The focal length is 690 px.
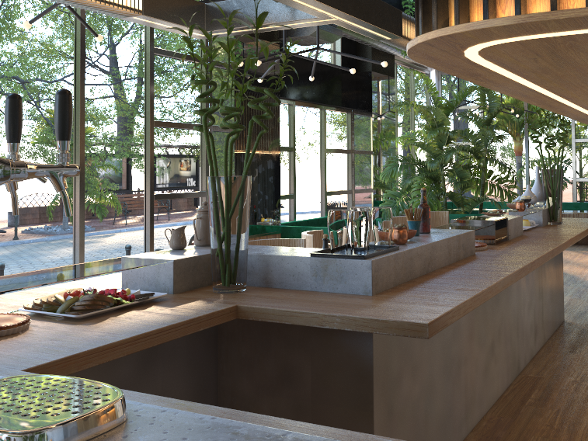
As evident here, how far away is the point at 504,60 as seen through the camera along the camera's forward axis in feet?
8.83

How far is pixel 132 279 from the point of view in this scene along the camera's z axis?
10.8 feet

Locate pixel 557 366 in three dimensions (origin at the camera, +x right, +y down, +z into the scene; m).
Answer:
(2.11, 1.16, 5.54)

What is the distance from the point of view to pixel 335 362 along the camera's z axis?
312 centimetres

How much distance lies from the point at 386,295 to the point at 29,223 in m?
4.45

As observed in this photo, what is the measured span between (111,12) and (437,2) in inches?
62.0

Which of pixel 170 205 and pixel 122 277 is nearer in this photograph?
pixel 122 277

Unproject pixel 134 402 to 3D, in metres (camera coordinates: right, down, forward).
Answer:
(-0.27, 0.31, 1.25)

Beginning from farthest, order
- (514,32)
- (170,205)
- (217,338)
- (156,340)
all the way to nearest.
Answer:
1. (170,205)
2. (217,338)
3. (156,340)
4. (514,32)

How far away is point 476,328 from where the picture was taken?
4.36 metres

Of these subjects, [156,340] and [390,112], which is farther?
[390,112]

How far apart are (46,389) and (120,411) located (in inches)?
6.4

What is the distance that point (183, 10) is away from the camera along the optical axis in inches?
133

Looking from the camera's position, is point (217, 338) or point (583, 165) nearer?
point (217, 338)

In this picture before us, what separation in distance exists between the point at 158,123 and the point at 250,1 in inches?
179

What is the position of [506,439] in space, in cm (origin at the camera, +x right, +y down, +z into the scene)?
(125, 128, 414)

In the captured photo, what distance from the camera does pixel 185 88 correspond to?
818 centimetres

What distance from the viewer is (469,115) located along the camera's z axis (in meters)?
11.4

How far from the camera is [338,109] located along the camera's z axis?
11.4 metres

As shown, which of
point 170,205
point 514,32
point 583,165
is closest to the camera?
point 514,32

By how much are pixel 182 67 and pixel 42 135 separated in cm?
216

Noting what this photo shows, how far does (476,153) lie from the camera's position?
444 inches

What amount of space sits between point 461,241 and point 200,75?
1863 millimetres
